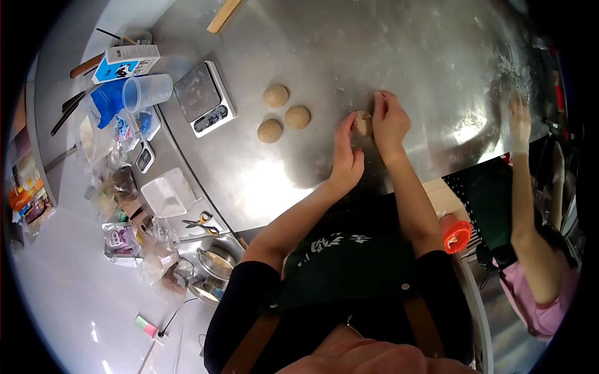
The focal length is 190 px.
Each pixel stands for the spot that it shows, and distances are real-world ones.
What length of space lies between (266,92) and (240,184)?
278mm

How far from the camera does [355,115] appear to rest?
34.7cm

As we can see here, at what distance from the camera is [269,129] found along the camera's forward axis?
39.9cm

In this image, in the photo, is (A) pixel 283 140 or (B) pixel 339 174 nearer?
(B) pixel 339 174

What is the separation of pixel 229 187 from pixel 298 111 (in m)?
0.312

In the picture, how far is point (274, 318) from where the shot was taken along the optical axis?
8.05 inches

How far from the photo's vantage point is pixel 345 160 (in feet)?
1.102

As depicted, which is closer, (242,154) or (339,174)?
(339,174)

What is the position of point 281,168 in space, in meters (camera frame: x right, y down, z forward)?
(-0.043, -0.053, 0.490)

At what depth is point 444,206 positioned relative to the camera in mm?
1193

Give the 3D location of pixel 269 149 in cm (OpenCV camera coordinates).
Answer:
(-6.9, -9.8, 46.7)

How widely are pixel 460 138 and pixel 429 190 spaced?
1.056 metres

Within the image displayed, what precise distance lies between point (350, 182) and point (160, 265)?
3.215 ft

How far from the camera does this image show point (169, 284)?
80.4cm

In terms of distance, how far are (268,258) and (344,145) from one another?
251 mm

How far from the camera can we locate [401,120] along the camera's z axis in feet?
0.989

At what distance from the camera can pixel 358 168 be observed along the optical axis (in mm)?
345

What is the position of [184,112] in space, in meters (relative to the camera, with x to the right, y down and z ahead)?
(-0.298, -0.202, 0.410)

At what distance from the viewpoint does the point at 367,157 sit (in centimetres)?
42.9

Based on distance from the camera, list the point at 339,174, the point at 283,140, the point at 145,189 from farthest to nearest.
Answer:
the point at 145,189, the point at 283,140, the point at 339,174

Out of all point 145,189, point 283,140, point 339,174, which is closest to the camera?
point 339,174

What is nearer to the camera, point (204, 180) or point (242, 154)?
point (242, 154)

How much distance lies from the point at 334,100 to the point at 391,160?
17.9cm
